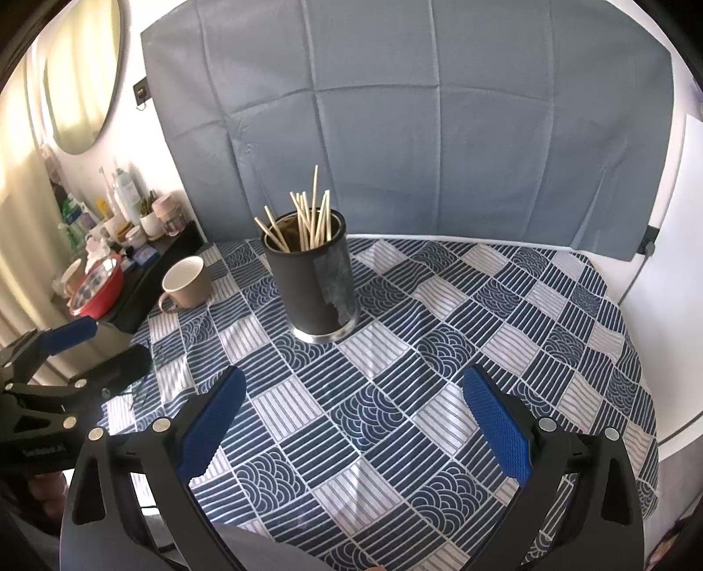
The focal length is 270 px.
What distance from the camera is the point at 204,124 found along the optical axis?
42.3 centimetres

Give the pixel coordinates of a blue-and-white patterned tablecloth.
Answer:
[483,330]

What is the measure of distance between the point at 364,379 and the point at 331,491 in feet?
0.514

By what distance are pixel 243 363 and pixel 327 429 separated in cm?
17.0

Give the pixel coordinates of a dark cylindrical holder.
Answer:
[314,281]

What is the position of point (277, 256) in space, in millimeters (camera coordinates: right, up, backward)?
(-83, 41, -300)

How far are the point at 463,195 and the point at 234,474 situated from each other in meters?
0.586

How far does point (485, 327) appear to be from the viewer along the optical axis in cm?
38.3

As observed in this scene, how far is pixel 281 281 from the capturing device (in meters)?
0.336

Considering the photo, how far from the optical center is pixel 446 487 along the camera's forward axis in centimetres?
23.3

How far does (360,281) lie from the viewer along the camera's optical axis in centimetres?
48.6

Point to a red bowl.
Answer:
[99,290]

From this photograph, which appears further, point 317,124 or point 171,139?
point 171,139

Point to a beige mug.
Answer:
(187,281)

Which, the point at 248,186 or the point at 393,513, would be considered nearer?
the point at 393,513

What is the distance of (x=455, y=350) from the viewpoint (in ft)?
1.182

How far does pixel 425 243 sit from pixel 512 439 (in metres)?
0.509

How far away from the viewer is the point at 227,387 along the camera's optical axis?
9.2 cm

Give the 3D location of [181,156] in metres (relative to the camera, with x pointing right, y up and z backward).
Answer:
(-0.396, 0.317, -0.484)

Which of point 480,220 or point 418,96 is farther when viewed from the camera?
point 480,220

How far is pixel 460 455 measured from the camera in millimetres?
258
